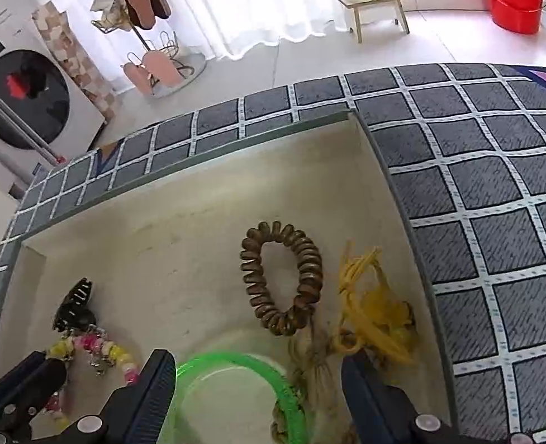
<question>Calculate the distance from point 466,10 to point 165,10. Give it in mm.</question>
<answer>1490 millimeters.</answer>
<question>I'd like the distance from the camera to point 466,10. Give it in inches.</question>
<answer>52.2 inches.</answer>
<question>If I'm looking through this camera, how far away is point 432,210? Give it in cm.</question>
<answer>17.4 centimeters.</answer>
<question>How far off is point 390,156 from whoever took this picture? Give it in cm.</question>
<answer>20.3 centimeters.</answer>
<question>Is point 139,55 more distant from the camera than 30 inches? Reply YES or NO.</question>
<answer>YES.</answer>
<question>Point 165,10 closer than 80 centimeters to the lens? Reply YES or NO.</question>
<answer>NO.</answer>
